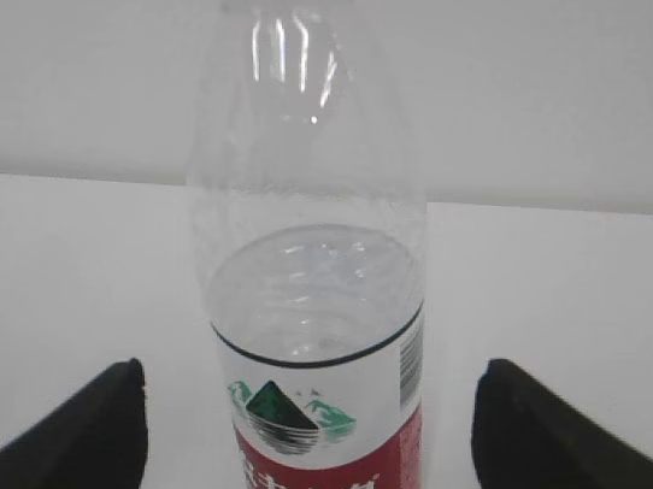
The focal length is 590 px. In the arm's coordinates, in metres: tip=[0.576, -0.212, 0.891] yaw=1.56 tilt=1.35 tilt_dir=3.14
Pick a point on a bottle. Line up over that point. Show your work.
Bottle: at (315, 352)
Going straight down, the gripper lands: below the image
Offset right in the image ≈ 0.002 m
Offset up in the image ≈ 0.020 m
Image right, in the arm's axes = (cos(yaw), sin(yaw)) = (cos(1.56), sin(1.56)) = (0.011, 1.000)
Image up, in the arm's axes = (-sin(yaw), cos(yaw)) = (-1.000, 0.011)
Move = offset right × image right + offset up × image up = 0.002 × (0.011, 1.000) + 0.020 × (-1.000, 0.011) = (-0.020, 0.002) m
Target = tip + move = (0.576, -0.212) + (-0.020, 0.002) = (0.556, -0.210) m
Length of the move = √((-0.020)² + 0.002²) = 0.02010 m
Lined up before moving (within 0.02 m)? 0.02010 ≥ 0.02, so no
